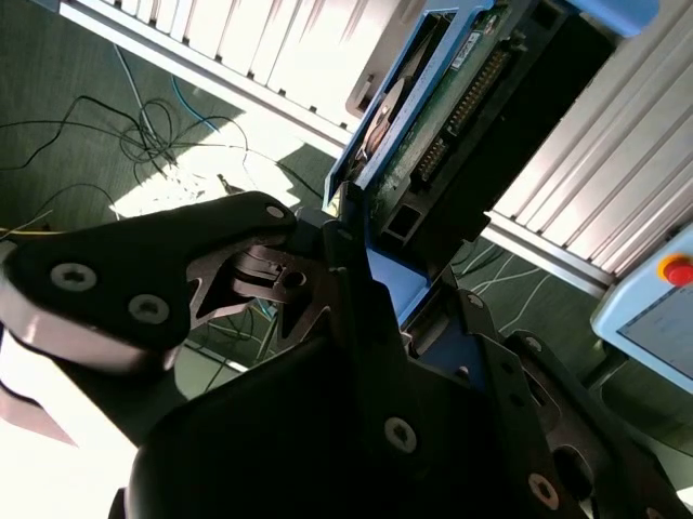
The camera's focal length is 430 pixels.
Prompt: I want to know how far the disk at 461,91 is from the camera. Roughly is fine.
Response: Approximately 12 cm.

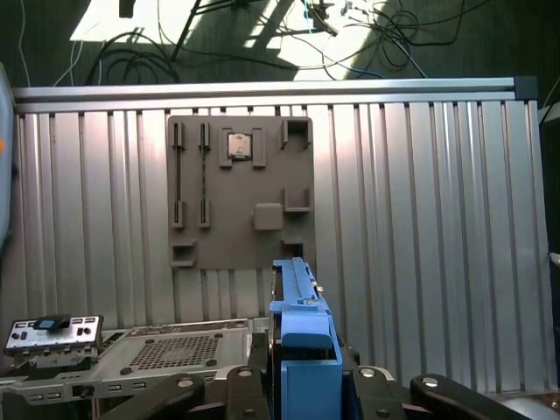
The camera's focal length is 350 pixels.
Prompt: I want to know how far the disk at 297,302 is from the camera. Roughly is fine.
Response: Approximately 14 cm.

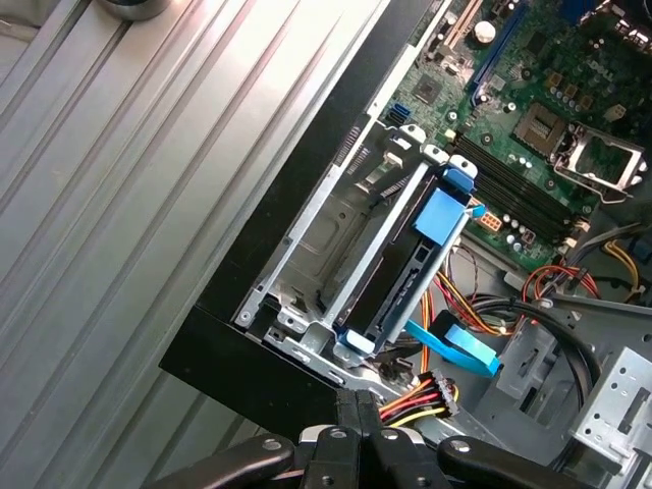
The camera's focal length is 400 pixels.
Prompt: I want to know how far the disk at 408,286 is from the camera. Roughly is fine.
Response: Approximately 23 cm.

